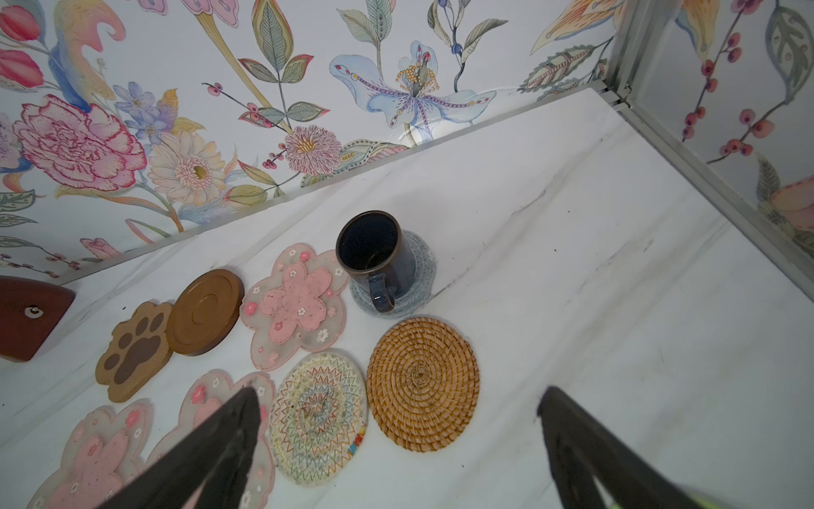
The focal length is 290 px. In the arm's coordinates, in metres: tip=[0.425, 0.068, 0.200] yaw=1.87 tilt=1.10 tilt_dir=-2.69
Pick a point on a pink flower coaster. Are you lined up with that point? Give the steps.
Pink flower coaster: at (292, 308)
Spot straight below the gripper: (455, 432)
Gap right in the image ≈ -0.183 m
Gap up in the image ≈ 0.125 m
Image right, in the arm's axes = (cos(yaw), sin(yaw)) = (cos(1.87), sin(1.87)) = (-0.295, 0.956)
Image up, in the arm's axes = (-sin(yaw), cos(yaw)) = (-0.956, -0.295)
Move = gap right × image right + gap up × image up = -0.183 × (-0.295, 0.956) + 0.125 × (-0.956, -0.295) = (-0.066, -0.212) m
New position = tip + move = (0.425, 0.068) + (-0.066, -0.212) = (0.359, -0.144) m
Distance to move = √((-0.066)² + (-0.212)²) = 0.222 m
Lined up (within 0.02 m)? 0.222 ≥ 0.02, so no
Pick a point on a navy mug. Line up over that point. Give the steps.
Navy mug: at (374, 225)
Spot straight below the gripper: (455, 432)
Gap right in the image ≈ -0.053 m
Gap up in the image ≈ 0.163 m
Image right, in the arm's axes = (cos(yaw), sin(yaw)) = (cos(1.87), sin(1.87)) = (-0.295, 0.956)
Image up, in the arm's axes = (-sin(yaw), cos(yaw)) = (-0.956, -0.295)
Move = gap right × image right + gap up × image up = -0.053 × (-0.295, 0.956) + 0.163 × (-0.956, -0.295) = (-0.140, -0.099) m
New position = tip + move = (0.425, 0.068) + (-0.140, -0.099) = (0.285, -0.031) m
Distance to move = √((-0.140)² + (-0.099)²) = 0.171 m
Lined up already (within 0.02 m)? 0.171 ≥ 0.02, so no
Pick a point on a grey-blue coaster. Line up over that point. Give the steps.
Grey-blue coaster: at (411, 301)
Spot straight below the gripper: (455, 432)
Gap right in the image ≈ -0.033 m
Gap up in the image ≈ 0.113 m
Image right, in the arm's axes = (cos(yaw), sin(yaw)) = (cos(1.87), sin(1.87)) = (-0.295, 0.956)
Image up, in the arm's axes = (-sin(yaw), cos(yaw)) = (-0.956, -0.295)
Move = gap right × image right + gap up × image up = -0.033 × (-0.295, 0.956) + 0.113 × (-0.956, -0.295) = (-0.098, -0.065) m
New position = tip + move = (0.425, 0.068) + (-0.098, -0.065) = (0.327, 0.003) m
Distance to move = √((-0.098)² + (-0.065)²) = 0.118 m
Lined up already (within 0.02 m)? 0.118 ≥ 0.02, so no
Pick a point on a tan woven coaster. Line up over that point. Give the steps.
Tan woven coaster: at (422, 370)
Spot straight below the gripper: (455, 432)
Gap right in the image ≈ -0.026 m
Gap up in the image ≈ 0.048 m
Image right, in the arm's axes = (cos(yaw), sin(yaw)) = (cos(1.87), sin(1.87)) = (-0.295, 0.956)
Image up, in the arm's axes = (-sin(yaw), cos(yaw)) = (-0.956, -0.295)
Move = gap right × image right + gap up × image up = -0.026 × (-0.295, 0.956) + 0.048 × (-0.956, -0.295) = (-0.038, -0.039) m
New position = tip + move = (0.425, 0.068) + (-0.038, -0.039) = (0.387, 0.029) m
Distance to move = √((-0.038)² + (-0.039)²) = 0.054 m
Lined up already (within 0.02 m)? 0.054 ≥ 0.02, so no
